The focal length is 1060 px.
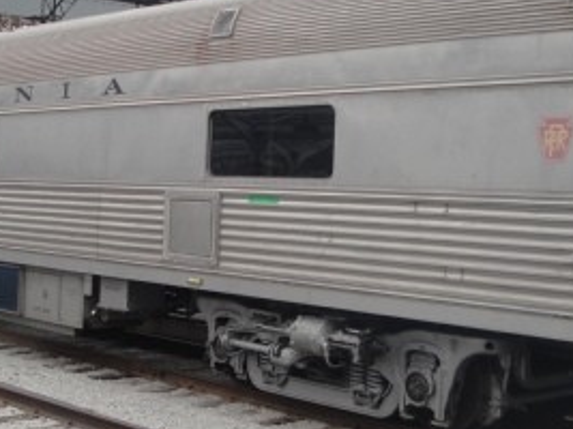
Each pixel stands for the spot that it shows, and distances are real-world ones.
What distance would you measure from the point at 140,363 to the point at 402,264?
3809mm

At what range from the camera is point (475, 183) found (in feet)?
22.2

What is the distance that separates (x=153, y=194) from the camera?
8.91 meters

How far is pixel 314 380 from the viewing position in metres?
8.05

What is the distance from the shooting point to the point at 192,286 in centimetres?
852

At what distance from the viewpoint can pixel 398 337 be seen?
7.42 m

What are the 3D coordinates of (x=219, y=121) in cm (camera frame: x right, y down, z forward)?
(-53, -74, 843)

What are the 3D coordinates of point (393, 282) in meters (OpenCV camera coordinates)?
(0.70, 0.45, 7.15)

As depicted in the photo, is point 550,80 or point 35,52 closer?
point 550,80

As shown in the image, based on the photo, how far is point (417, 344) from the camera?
7294mm

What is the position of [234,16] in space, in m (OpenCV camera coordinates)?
(-0.42, -1.57, 8.43)

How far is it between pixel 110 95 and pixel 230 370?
8.71 ft

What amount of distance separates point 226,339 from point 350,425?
4.05 feet

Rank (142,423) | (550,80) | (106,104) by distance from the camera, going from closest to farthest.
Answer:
1. (550,80)
2. (142,423)
3. (106,104)

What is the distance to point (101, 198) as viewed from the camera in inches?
372

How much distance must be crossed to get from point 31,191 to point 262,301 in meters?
3.19

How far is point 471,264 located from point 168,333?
18.9ft

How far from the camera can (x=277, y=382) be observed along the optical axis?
8225mm

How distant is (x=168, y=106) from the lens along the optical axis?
8793 millimetres

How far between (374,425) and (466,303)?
1.58 metres

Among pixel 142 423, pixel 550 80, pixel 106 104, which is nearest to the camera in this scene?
pixel 550 80

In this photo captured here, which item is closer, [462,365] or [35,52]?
[462,365]
